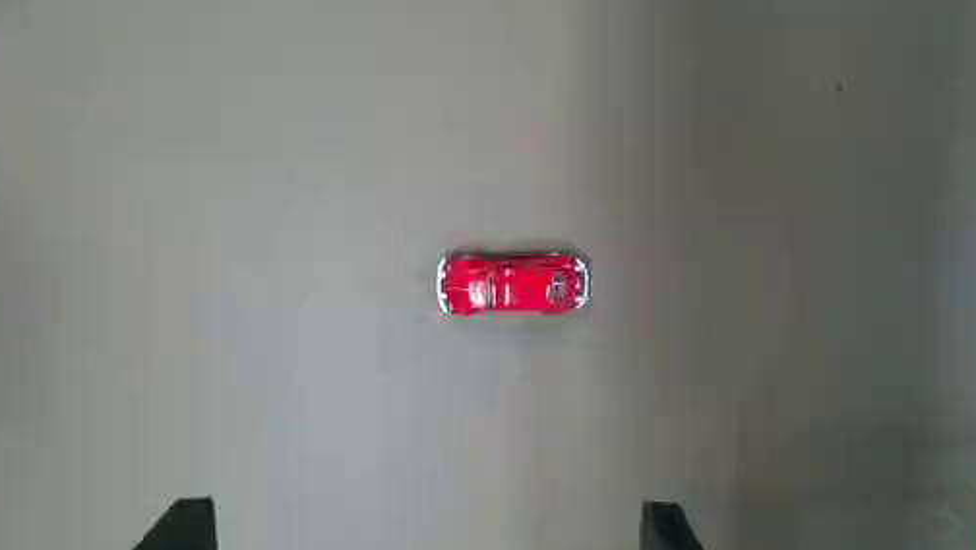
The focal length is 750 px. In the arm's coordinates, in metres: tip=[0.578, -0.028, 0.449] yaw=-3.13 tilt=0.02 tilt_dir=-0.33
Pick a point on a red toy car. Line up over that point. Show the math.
Red toy car: at (479, 281)
Going straight down, the gripper lands at: (480, 271)
Gap right in the image: about 0.000 m
Gap up in the image: about -0.008 m
Image right, in the arm's axes = (cos(yaw), sin(yaw)) = (cos(-3.13), sin(-3.13)) = (-1.000, -0.012)
Image up, in the arm's axes = (-sin(yaw), cos(yaw)) = (0.012, -1.000)
Move = gap right * image right + gap up * image up = 0.000 * (-1.000, -0.012) + (-0.008) * (0.012, -1.000) = (0.000, 0.008) m
Target = tip + move = (0.578, -0.028) + (0.000, 0.008) = (0.578, -0.020) m
Length of the move = sqrt(0.000^2 + 0.008^2) = 0.008 m
Lined up to begin with (within 0.02 m)? 0.008 < 0.02, so yes
